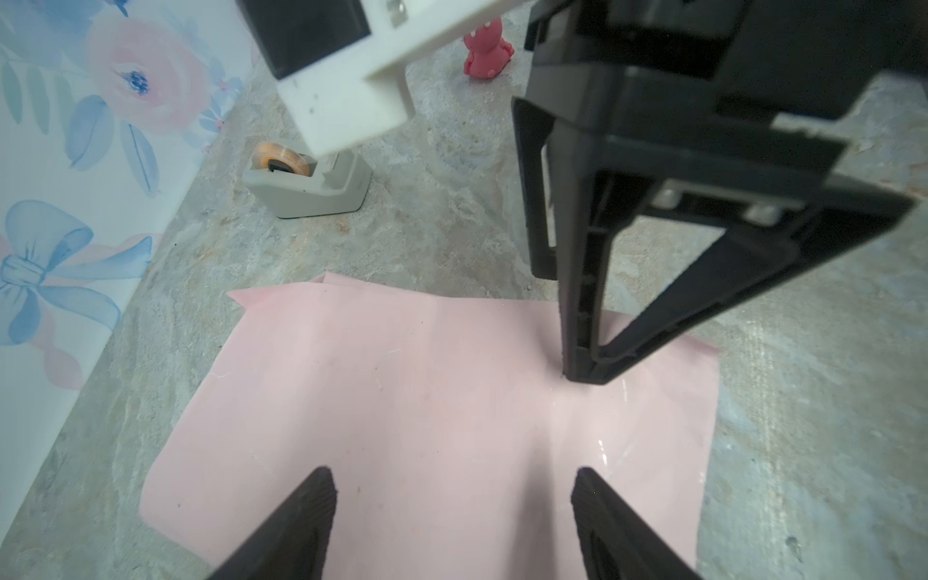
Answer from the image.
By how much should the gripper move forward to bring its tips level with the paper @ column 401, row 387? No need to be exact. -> About 6 centimetres.
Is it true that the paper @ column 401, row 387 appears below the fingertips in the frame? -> No.
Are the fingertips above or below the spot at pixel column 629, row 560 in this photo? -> Above.
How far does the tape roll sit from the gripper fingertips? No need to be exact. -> About 32 centimetres.
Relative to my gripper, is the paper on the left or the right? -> Left.
